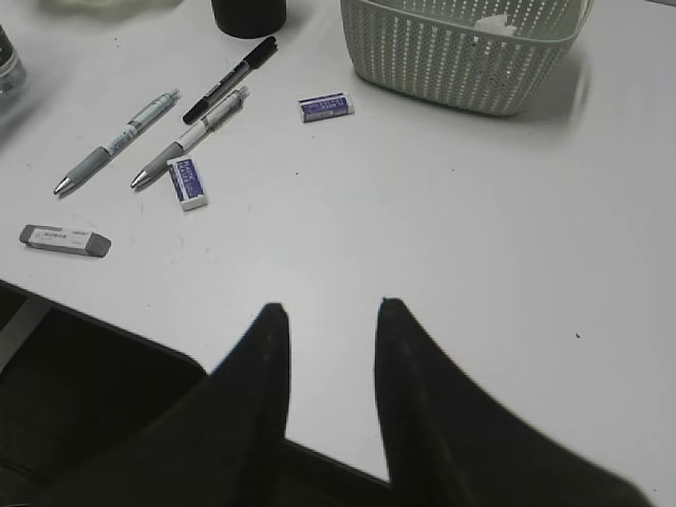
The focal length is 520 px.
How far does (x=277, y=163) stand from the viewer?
43.7cm

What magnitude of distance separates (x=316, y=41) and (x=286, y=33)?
34 mm

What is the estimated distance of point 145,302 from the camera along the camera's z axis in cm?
36.2

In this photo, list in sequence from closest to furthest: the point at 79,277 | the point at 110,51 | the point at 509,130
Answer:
the point at 79,277 < the point at 509,130 < the point at 110,51

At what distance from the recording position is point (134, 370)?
101.9 centimetres

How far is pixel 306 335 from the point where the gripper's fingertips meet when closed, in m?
0.23

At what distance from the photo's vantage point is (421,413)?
0.08 meters

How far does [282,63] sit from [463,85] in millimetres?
180

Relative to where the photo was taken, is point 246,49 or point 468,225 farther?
point 246,49

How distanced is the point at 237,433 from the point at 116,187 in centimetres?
39.3

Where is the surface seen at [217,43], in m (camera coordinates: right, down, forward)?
(-0.125, -0.193, 0.528)

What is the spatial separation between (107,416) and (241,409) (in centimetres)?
103.7

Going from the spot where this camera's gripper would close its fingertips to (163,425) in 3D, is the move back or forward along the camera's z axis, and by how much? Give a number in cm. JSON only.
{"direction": "back", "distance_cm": 5.0}

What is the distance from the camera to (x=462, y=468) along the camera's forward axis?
6.1 centimetres

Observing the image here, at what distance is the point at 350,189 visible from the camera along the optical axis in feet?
1.38

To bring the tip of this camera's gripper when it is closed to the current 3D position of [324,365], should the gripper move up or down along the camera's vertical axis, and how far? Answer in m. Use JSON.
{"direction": "down", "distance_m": 0.060}

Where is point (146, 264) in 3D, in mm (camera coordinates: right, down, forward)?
(-141, 22, 380)

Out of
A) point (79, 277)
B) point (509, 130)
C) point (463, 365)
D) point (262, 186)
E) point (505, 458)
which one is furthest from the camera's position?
point (509, 130)

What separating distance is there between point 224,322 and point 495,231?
0.697 feet

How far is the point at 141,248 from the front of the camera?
387 millimetres

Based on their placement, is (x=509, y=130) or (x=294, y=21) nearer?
(x=509, y=130)

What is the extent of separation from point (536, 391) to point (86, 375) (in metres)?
0.94

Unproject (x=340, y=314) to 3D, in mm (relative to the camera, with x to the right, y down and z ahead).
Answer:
(0, 55, 357)

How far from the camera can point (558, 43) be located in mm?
394

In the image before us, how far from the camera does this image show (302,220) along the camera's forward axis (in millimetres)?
402

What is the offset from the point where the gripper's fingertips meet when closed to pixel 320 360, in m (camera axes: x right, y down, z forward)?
(-0.012, 0.057, 0.218)

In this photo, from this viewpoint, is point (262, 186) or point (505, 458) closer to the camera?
point (505, 458)
